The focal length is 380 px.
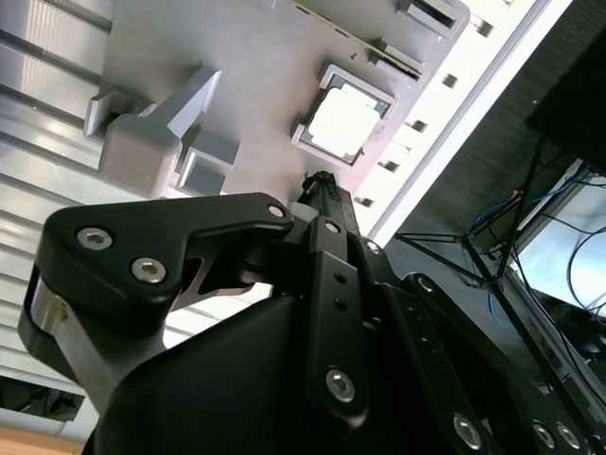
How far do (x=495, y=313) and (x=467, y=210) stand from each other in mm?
577

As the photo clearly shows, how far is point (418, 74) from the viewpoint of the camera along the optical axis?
251mm

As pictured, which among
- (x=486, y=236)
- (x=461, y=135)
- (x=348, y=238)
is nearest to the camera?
(x=348, y=238)

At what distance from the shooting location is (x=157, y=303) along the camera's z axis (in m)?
0.072

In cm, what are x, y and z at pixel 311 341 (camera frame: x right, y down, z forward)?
(0.2, 2.3, 7.3)

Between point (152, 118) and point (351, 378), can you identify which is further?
point (152, 118)

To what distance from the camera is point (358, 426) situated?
0.204 feet

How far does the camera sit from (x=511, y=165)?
1.241 meters

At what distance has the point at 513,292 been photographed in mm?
1146

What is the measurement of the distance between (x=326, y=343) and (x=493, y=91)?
0.287 m

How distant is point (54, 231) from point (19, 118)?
11.57 inches

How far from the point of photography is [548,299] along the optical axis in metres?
1.483

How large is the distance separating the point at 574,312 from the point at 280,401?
1911mm

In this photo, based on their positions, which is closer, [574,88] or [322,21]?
[322,21]

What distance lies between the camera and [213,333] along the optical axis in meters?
0.073

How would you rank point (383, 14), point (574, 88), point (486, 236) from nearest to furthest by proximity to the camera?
point (383, 14), point (574, 88), point (486, 236)

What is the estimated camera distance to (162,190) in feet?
0.560

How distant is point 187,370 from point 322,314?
30 millimetres

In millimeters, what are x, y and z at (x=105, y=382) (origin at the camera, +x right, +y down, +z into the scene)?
(-35, 28, 66)

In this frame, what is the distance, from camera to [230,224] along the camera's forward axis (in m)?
0.100

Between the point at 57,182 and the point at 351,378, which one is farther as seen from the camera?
the point at 57,182

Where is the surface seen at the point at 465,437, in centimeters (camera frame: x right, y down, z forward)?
(2.9, 3.8, 6.6)

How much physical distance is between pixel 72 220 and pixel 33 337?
0.107ft
